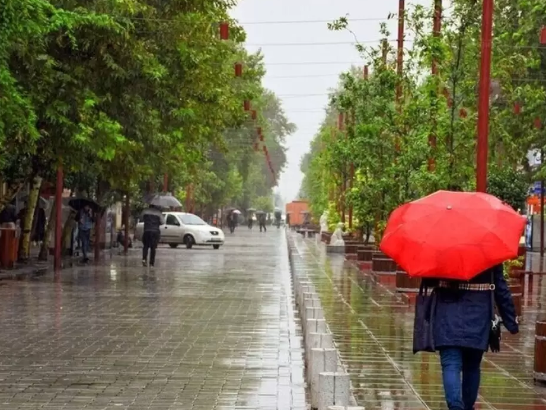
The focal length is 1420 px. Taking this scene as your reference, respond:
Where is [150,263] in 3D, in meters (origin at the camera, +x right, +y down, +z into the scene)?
(-3.41, 1.63, 39.59)

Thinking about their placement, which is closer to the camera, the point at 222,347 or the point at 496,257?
the point at 496,257

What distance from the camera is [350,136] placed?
43.6 meters

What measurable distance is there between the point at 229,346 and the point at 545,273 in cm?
1093

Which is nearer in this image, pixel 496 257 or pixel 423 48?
pixel 496 257

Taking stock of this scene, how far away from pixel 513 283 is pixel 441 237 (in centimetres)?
1221

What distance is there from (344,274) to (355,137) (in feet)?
13.0

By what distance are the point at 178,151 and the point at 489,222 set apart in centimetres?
3315

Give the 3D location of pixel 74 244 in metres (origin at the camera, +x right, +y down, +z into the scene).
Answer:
(-6.39, 1.26, 45.99)

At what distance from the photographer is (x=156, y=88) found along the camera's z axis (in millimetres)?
34424

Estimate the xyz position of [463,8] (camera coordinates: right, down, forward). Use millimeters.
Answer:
(3454, -3561, 25758)

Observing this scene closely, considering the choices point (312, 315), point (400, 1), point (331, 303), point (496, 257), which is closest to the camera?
point (496, 257)

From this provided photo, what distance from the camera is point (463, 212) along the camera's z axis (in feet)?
34.0

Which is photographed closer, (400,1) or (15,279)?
(15,279)

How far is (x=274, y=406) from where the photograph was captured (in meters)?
11.5

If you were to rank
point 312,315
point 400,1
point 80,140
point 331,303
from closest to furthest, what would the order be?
point 312,315, point 331,303, point 80,140, point 400,1

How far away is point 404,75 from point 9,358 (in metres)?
17.7

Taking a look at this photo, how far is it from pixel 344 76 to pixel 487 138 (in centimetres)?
1807

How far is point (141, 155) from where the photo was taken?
38985 millimetres

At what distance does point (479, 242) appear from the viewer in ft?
33.1

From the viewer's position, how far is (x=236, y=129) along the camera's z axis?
50660mm

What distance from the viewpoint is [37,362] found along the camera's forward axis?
48.0 ft

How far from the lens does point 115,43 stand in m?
32.2
